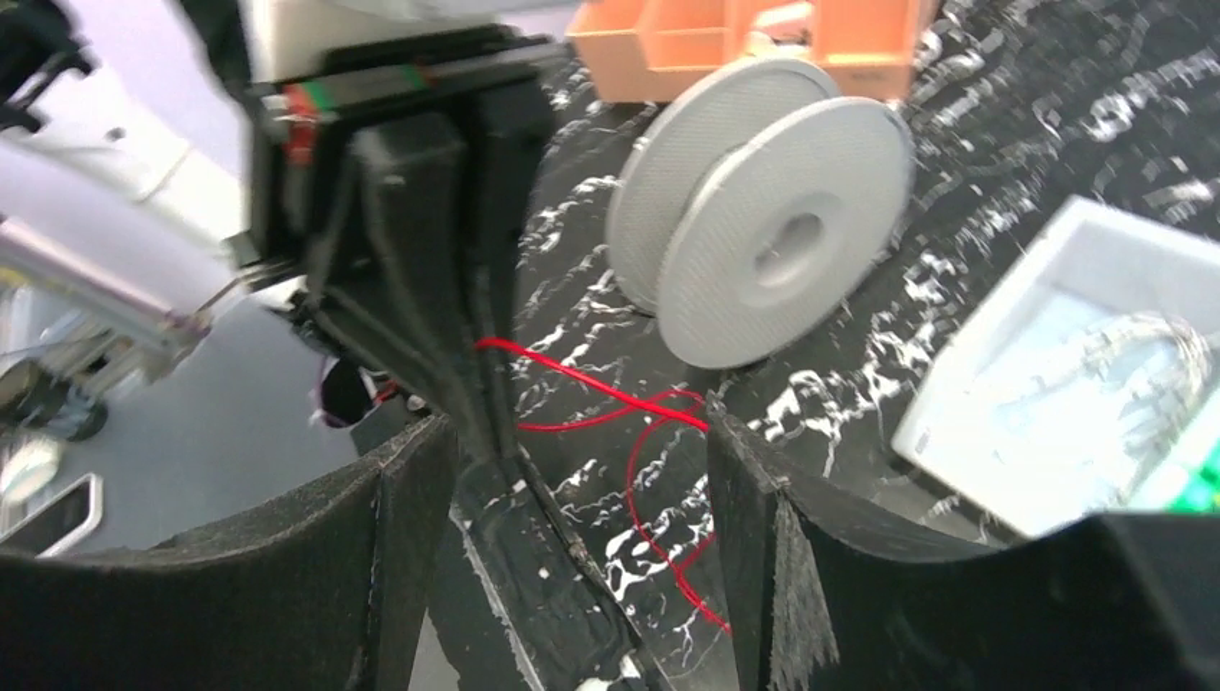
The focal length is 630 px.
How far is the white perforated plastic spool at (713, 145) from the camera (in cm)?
38.5
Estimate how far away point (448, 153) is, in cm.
14.0
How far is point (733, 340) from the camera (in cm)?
43.4
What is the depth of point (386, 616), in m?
0.100
